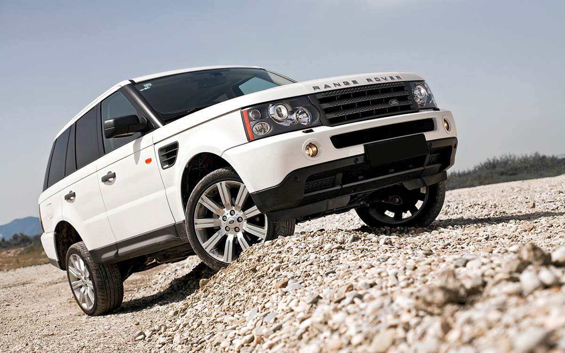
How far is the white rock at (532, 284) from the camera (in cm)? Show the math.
Edges: (523, 271), (533, 291)
Actual span: about 9.0 cm
Apparent span = sqrt((533 - 523)^2 + (291 - 271)^2) = 22 px
Focal length: about 530 px
Distance = focal length * actual span / apparent span = 530 * 9.0 / 22 = 216.8 cm
